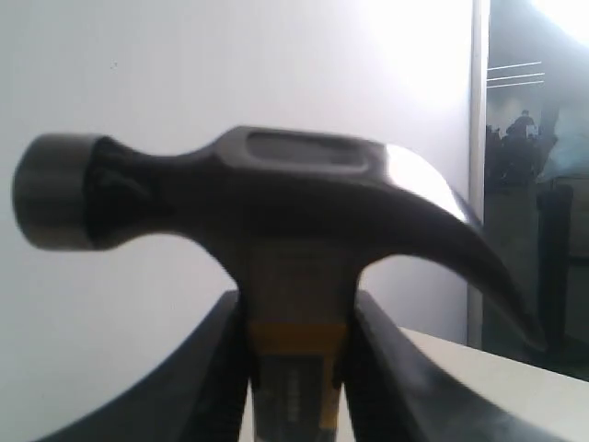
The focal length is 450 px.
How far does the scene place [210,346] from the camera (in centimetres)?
8.5

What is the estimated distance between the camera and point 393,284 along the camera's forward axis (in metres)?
1.114

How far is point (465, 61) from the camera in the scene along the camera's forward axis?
52.77 inches

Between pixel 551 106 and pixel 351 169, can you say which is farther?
pixel 551 106

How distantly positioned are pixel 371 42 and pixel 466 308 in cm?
87.0

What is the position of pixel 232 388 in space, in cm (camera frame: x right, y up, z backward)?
(-1.2, -3.7, -8.9)

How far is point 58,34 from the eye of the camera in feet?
1.814

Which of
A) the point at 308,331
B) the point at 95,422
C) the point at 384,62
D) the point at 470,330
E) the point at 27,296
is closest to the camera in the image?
the point at 95,422

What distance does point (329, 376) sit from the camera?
0.099 metres

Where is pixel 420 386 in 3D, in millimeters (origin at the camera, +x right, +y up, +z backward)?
(20, -30, -73)

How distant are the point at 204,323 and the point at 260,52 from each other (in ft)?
2.444

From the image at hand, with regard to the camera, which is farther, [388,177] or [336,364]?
[336,364]

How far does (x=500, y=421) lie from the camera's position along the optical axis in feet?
0.209

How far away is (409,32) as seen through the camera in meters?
1.119

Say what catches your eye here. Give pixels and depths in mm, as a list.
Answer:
- hammer [277,212]: 75 mm

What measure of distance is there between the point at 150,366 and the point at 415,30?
96.3 cm

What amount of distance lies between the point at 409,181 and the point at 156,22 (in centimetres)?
65.1

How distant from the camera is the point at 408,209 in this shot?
3.00 inches
